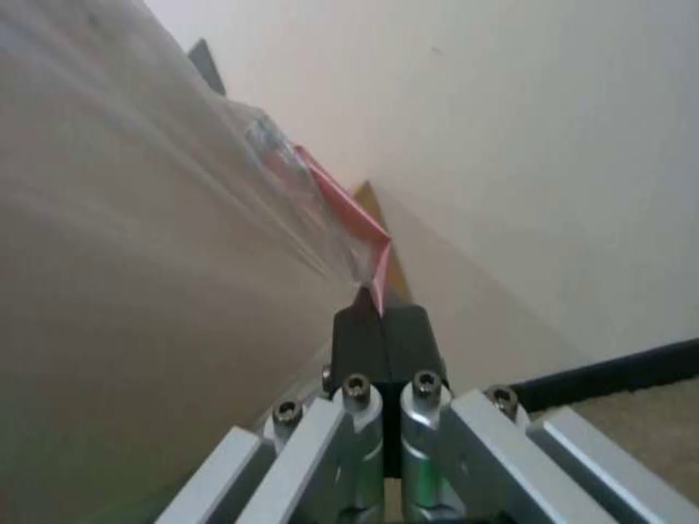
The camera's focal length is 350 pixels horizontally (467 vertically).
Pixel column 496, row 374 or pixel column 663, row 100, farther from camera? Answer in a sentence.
That's pixel column 496, row 374.
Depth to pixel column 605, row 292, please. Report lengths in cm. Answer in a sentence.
It's roughly 61.0 cm from the lens.
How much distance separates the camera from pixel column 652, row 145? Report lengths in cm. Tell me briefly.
53.3 cm.
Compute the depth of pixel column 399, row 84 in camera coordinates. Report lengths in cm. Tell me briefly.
62.0 cm, roughly.
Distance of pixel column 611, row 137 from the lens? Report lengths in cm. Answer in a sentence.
I'd say 54.6 cm.
